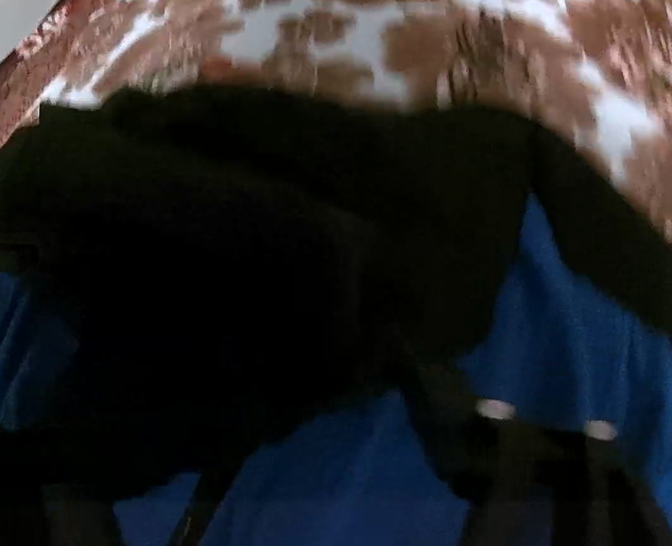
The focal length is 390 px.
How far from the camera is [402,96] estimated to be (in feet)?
0.971

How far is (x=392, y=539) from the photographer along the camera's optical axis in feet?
0.561

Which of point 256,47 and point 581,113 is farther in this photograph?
point 256,47

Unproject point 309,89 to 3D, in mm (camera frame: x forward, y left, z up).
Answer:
(314, 21, 160)

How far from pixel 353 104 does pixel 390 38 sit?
0.324 ft

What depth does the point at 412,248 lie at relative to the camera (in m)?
0.209

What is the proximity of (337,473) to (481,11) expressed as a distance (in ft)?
1.429

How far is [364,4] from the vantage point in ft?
1.162

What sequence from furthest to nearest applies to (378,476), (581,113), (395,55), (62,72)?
(62,72)
(395,55)
(581,113)
(378,476)

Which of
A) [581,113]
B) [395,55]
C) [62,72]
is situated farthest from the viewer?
[62,72]

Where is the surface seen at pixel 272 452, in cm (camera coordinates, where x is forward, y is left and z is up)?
(20.1, 3.3, -10.2)

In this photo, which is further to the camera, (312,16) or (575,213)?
(312,16)

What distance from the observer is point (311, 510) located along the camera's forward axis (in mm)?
186

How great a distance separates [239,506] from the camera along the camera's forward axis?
19.2cm

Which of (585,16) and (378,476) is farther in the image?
(585,16)

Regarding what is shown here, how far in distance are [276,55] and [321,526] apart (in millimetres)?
393

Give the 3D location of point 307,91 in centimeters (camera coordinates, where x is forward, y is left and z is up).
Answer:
(31.4, 2.3, 15.9)

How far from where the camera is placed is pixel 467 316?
206 millimetres

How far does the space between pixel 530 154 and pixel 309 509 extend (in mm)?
247

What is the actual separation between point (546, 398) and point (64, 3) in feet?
3.359

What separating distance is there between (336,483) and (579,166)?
0.785 ft

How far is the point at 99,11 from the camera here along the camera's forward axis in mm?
496

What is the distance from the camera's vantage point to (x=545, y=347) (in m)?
0.194
